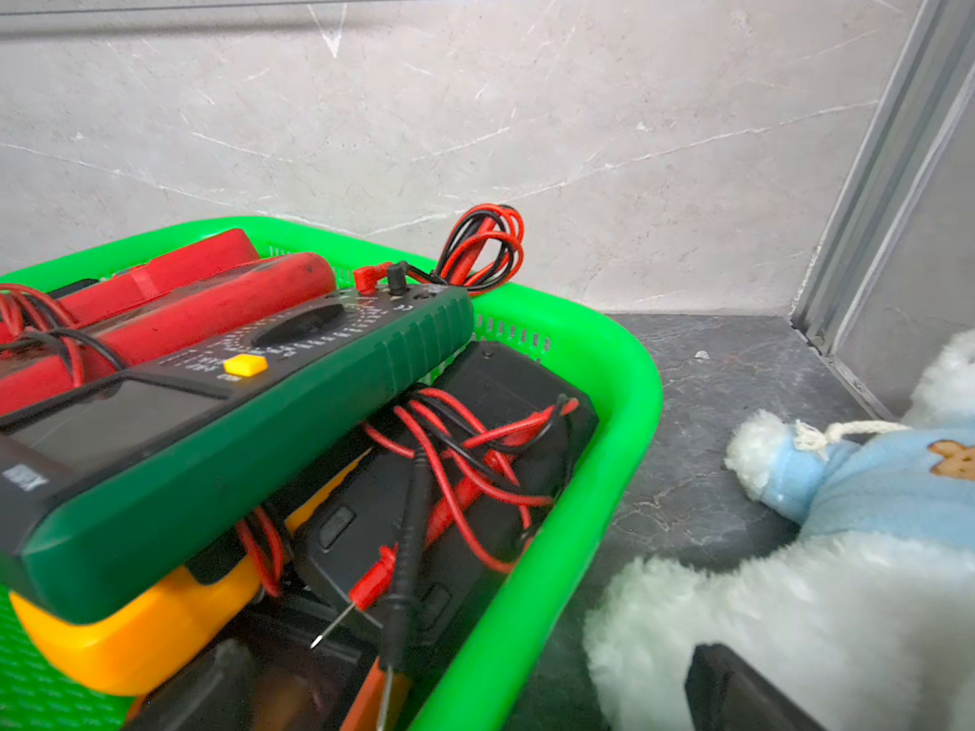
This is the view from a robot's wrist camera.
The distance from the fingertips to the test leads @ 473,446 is seventy-six millimetres.
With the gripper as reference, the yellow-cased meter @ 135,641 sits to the left.
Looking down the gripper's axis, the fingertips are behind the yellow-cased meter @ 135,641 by nineteen millimetres.
